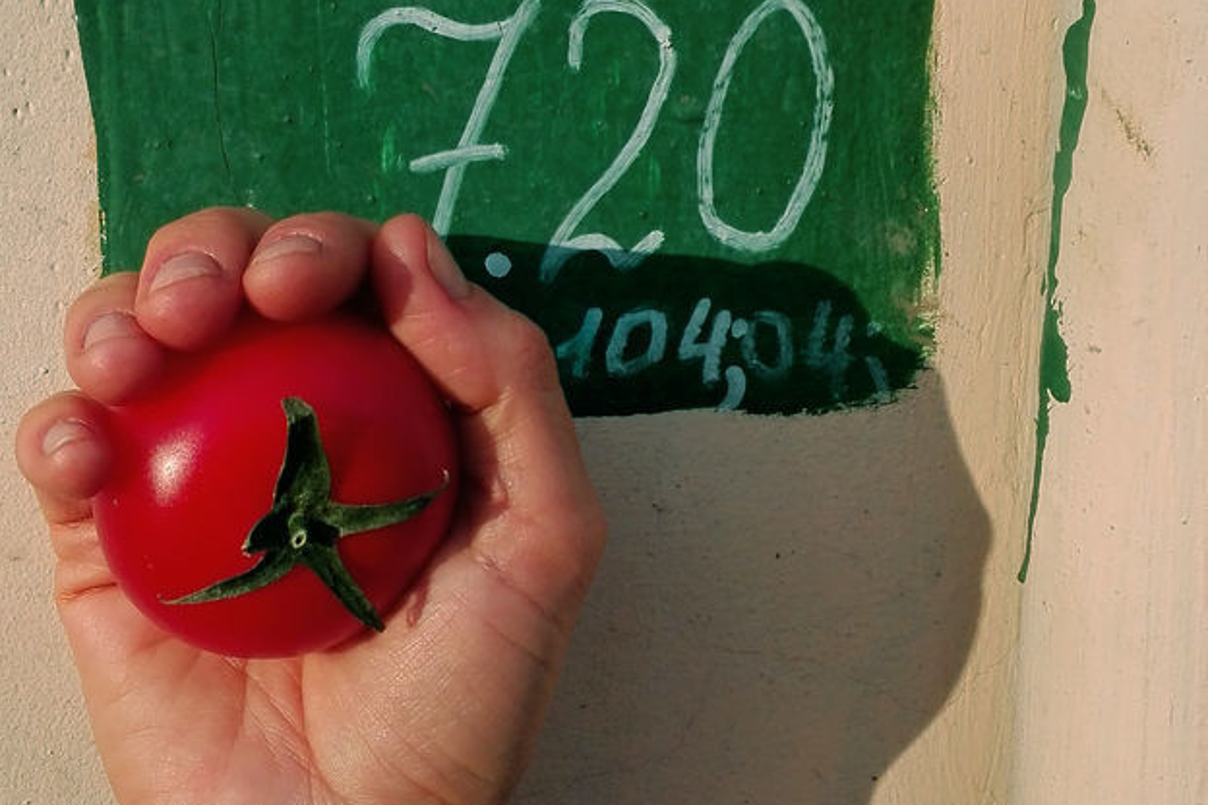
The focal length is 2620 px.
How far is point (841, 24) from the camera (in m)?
0.539
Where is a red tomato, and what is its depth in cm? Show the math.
Location: (279, 486)
Endpoints: (126, 595), (430, 382)
Span in the image = √((430 - 126)² + (595 - 382)²) = 371 px
True span ≈ 6.4 cm
Distance from the camera = focal length · true span / span in the image = 2620 · 6.4 / 371 = 45.2 cm
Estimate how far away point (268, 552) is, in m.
0.442
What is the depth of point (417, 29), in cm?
53.2
